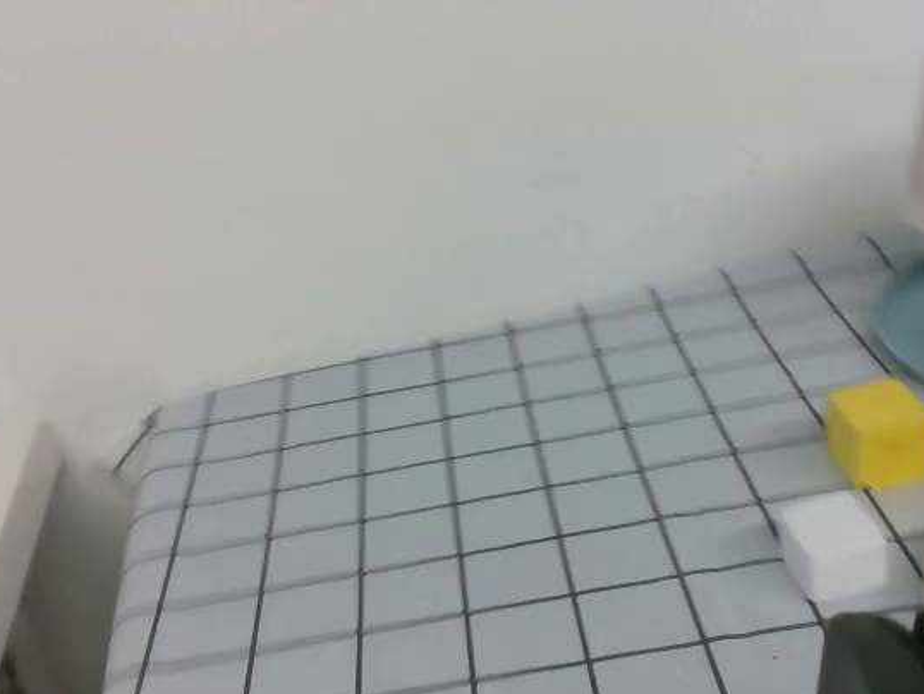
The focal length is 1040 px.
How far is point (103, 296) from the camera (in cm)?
61.0
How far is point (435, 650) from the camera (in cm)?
44.1
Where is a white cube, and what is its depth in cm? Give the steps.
Pixel: (832, 540)
Edge pixels: (822, 495), (845, 597)
Apparent size = √((845 - 822)² + (597 - 495)²) = 105 px
True size ≈ 4.4 cm
Depth = focal length · true size / apparent size = 1040 · 4.4 / 105 = 43.6 cm
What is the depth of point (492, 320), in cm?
67.6
